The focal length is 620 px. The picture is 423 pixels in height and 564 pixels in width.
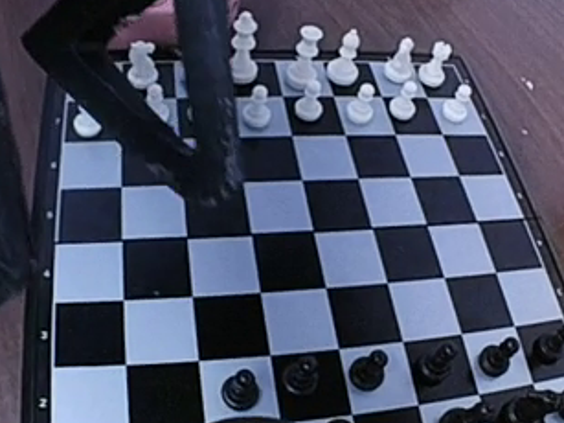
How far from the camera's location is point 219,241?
0.302m

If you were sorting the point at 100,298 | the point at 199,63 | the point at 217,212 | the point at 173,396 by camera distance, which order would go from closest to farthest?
1. the point at 199,63
2. the point at 173,396
3. the point at 100,298
4. the point at 217,212

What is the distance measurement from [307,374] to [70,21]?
0.172 metres

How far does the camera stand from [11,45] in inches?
15.08

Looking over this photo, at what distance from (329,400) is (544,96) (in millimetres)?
299

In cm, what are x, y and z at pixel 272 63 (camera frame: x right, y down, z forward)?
(-0.5, -9.2, 38.2)

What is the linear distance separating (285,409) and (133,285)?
0.089 meters

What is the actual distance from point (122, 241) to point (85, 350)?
0.058m

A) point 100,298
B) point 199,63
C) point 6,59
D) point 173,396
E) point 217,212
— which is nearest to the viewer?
point 199,63

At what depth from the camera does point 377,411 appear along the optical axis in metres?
0.263

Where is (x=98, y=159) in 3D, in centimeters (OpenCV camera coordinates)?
(-9.7, -2.7, 31.9)

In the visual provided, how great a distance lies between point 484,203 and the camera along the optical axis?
0.344m

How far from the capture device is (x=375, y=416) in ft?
0.858

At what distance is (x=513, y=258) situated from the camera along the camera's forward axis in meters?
0.324

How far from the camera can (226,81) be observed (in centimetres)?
14.7

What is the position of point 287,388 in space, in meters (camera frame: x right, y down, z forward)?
(0.003, 0.077, 0.263)

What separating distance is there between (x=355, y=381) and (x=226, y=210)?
107mm

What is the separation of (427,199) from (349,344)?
3.96 inches

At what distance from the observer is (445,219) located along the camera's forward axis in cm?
33.1

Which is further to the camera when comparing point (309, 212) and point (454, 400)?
point (309, 212)

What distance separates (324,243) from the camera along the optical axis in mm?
311

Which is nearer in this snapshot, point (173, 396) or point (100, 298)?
point (173, 396)
